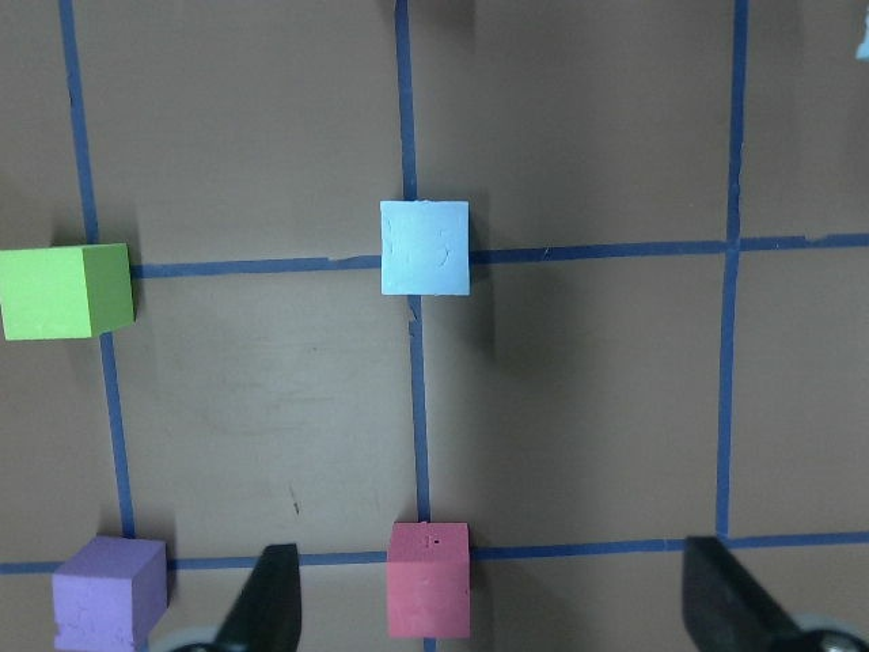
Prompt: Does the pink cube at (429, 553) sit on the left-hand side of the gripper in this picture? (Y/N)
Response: Y

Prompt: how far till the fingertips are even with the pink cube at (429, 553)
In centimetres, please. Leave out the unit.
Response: 30.3

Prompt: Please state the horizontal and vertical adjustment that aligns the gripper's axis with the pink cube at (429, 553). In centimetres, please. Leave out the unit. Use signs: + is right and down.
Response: -1.9, 14.7

